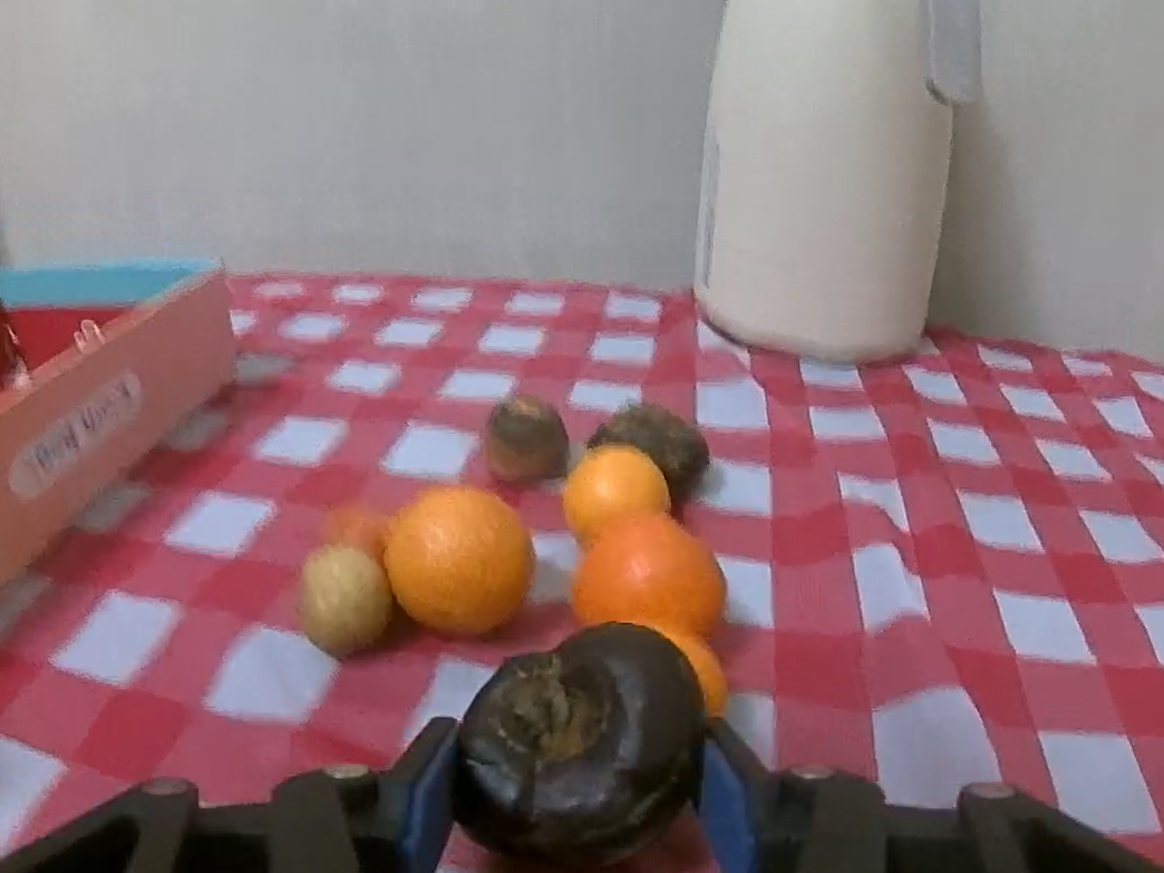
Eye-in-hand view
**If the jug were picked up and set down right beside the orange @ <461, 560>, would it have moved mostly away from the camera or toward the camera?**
toward the camera

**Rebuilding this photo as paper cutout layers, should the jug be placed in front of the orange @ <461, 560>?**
no

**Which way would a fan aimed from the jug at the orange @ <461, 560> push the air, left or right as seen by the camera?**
left

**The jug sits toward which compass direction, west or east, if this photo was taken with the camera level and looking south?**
west

